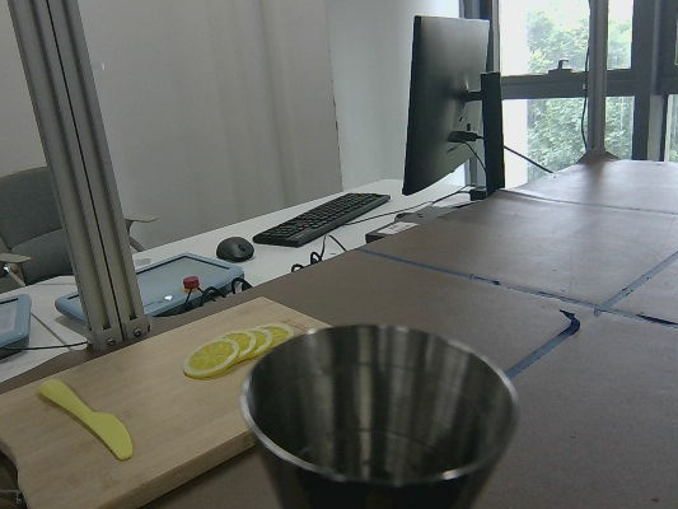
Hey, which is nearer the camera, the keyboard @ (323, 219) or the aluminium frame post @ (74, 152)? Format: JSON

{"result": "aluminium frame post"}

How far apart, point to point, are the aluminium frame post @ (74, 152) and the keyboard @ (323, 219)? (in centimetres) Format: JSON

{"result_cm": 90}

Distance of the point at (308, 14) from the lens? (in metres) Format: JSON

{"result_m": 2.44}

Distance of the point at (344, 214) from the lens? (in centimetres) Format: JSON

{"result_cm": 150}

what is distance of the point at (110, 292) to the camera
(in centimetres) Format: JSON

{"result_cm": 66}

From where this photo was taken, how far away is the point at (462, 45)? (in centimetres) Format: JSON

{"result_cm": 123}

